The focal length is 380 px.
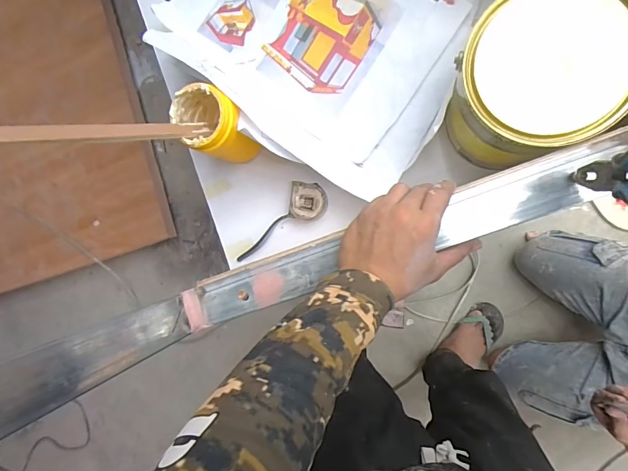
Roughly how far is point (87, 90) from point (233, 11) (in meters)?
1.080

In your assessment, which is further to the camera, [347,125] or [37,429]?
[37,429]

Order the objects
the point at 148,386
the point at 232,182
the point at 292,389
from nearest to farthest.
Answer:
the point at 292,389 → the point at 232,182 → the point at 148,386

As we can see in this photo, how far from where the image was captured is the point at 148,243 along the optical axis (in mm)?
1382

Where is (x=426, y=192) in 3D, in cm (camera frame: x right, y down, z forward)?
(11.1, -4.2, 37.1)

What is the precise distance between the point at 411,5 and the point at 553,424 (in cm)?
118.7

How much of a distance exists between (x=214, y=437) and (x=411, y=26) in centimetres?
55.4

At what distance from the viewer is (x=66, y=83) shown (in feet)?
4.388

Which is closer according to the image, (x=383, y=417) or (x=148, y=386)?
(x=383, y=417)

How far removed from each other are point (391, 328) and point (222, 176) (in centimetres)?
78.1

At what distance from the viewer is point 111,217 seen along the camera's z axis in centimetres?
126.5

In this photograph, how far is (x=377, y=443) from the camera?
50.5cm

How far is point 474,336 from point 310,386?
0.973m

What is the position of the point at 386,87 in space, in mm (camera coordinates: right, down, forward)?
(106, -217, 553)

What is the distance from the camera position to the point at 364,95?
1.833 ft

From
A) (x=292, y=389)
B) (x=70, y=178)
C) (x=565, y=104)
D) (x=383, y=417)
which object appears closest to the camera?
(x=292, y=389)

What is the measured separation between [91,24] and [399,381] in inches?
62.15

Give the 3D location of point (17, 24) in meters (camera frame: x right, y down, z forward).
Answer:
(-0.935, -0.665, 1.186)

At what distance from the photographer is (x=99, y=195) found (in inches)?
48.08

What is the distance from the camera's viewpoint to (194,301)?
0.455m

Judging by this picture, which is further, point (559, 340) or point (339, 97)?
point (559, 340)

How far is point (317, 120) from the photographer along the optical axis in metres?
0.557

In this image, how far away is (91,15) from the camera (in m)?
1.281
